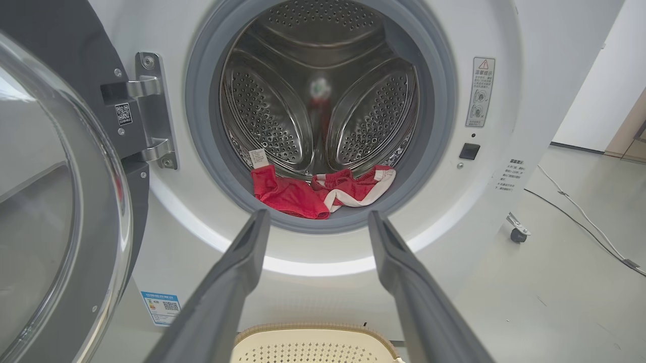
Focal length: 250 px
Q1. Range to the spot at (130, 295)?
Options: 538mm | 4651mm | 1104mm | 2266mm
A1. 538mm

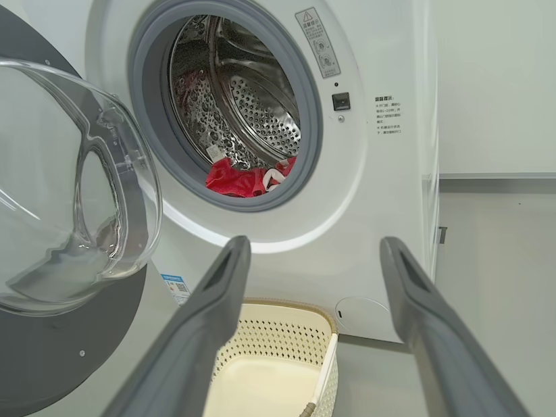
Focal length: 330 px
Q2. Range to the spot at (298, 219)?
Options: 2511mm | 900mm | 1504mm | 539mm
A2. 539mm

